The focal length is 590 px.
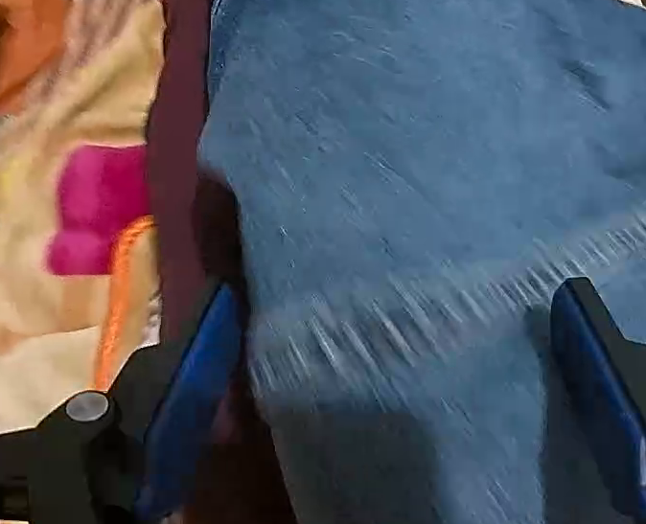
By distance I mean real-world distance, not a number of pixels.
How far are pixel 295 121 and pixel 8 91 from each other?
0.407 metres

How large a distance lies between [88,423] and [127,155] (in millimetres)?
294

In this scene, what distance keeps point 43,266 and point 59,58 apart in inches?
9.61

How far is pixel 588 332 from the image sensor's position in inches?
3.75

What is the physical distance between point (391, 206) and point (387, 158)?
0.043 ft

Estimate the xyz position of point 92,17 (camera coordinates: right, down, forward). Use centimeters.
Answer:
(-22.0, -21.4, 48.6)

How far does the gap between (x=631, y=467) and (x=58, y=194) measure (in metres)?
0.331

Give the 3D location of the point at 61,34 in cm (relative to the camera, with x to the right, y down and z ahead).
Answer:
(-24.3, -19.2, 47.1)

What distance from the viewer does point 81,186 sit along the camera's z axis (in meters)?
0.332

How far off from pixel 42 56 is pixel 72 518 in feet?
1.613

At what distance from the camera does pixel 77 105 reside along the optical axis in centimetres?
36.4

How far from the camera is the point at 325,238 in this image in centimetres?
12.4

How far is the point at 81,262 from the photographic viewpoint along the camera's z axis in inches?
12.16

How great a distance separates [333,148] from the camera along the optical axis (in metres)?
0.135

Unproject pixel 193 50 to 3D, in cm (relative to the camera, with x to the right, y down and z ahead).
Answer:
(-4.7, -7.3, 19.6)

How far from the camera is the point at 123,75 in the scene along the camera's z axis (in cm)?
37.7

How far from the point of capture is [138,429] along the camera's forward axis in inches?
3.26

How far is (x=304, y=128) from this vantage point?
138mm
